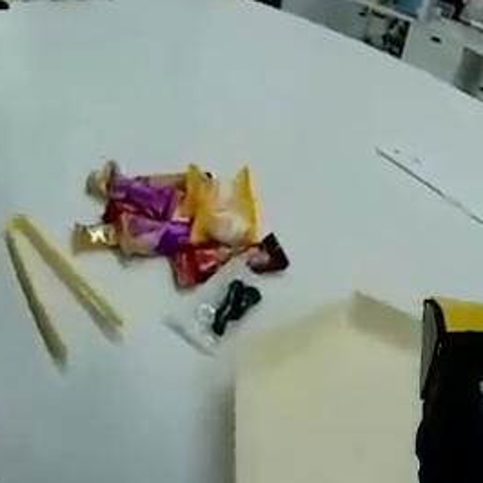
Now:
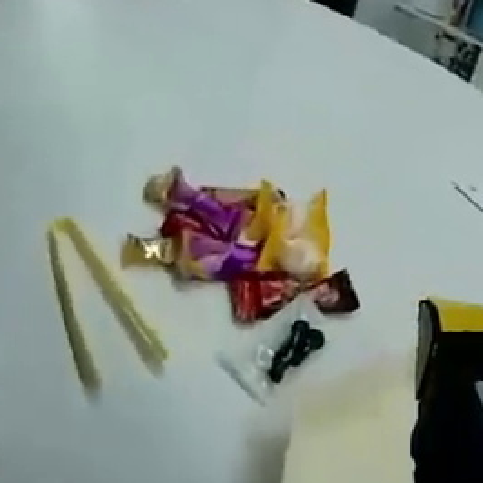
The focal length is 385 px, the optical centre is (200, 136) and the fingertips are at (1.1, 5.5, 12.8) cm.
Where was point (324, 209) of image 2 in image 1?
[247, 183]
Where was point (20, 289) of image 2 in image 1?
out of view
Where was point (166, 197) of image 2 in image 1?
[105, 188]
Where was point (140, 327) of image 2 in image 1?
[95, 303]
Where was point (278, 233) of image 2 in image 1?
[206, 207]
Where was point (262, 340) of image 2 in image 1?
[203, 300]
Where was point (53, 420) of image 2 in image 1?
[31, 392]
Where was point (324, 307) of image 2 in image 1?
[256, 267]
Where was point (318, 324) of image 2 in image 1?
[252, 281]
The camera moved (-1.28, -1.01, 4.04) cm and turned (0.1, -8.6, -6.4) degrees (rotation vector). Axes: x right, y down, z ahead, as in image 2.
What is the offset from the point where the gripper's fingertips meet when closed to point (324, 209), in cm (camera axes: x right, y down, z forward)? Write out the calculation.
Same point in image 1: (247, 183)
Lens distortion: too large to triangulate
Depth by eye: about 32.1 cm
Right of the camera: about 10.9 cm
Down from the camera: about 6.4 cm
Offset = (right, down, depth) - fingertips = (10.9, 6.4, 32.1) - (1.1, 5.5, 12.8) = (9.8, 0.9, 19.3) cm
Would the fingertips close on that exact spot? no
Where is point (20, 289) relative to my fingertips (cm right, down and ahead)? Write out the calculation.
Same point in image 1: out of view, so can't triangulate
Depth by eye: about 23.8 cm
Right of the camera: about -12.8 cm
Down from the camera: about 10.9 cm
Offset = (right, down, depth) - fingertips = (-12.8, 10.9, 23.8) - (1.1, 5.5, 12.8) = (-13.9, 5.4, 11.0) cm
Would the fingertips close on that exact spot? no
